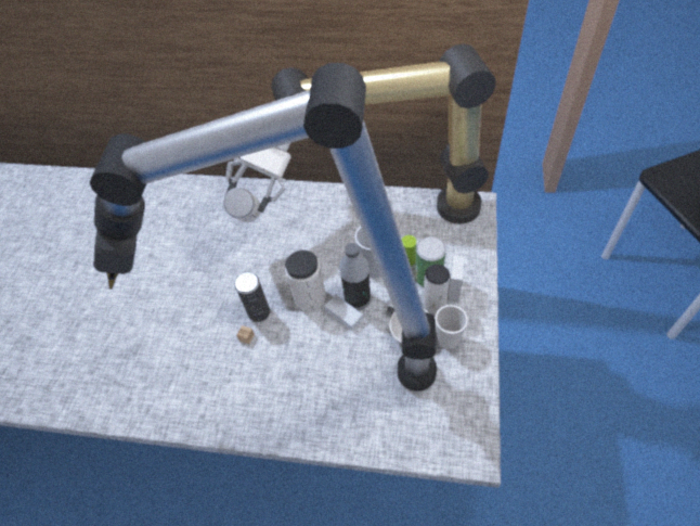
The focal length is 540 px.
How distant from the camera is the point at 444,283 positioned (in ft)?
3.76

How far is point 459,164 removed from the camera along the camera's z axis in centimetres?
125.1

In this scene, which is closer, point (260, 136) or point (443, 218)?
point (260, 136)

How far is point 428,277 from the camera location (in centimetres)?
115.0

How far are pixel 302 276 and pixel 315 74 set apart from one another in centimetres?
61.0

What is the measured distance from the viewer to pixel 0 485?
1813 mm

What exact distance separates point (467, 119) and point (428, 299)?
0.40 metres

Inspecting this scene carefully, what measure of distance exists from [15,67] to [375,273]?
1186 mm

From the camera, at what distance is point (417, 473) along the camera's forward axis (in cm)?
105.5

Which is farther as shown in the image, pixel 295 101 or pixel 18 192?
pixel 18 192

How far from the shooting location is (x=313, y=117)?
57.3cm

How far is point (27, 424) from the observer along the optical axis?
3.852 feet

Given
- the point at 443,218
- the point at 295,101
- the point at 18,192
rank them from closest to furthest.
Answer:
the point at 295,101, the point at 443,218, the point at 18,192

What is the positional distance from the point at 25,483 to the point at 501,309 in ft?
5.65

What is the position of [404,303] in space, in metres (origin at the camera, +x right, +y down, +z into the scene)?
(0.090, 0.065, 0.890)

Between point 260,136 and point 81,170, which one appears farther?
point 81,170

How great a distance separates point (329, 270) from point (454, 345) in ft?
1.17

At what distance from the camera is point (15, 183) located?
160.3cm

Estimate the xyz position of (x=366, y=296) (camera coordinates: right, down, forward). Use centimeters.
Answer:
(3.9, 7.6, 123.8)

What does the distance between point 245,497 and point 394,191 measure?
3.477 ft

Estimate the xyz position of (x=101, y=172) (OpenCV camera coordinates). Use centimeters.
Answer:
(-30.7, -11.1, 67.7)

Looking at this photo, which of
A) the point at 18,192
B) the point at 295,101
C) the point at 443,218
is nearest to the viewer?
the point at 295,101

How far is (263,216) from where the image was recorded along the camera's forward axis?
4.789 ft
